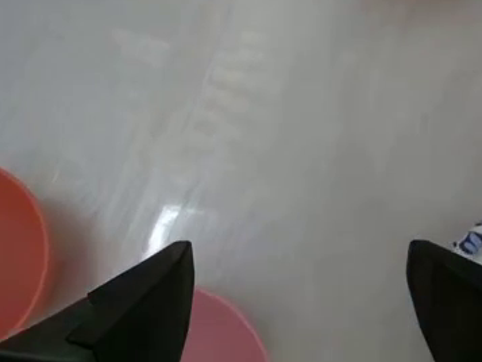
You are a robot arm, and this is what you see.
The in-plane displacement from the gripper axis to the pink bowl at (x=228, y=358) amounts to 4 cm to the left and 19 cm down.
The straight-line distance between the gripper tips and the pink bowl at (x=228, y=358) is 26 cm.
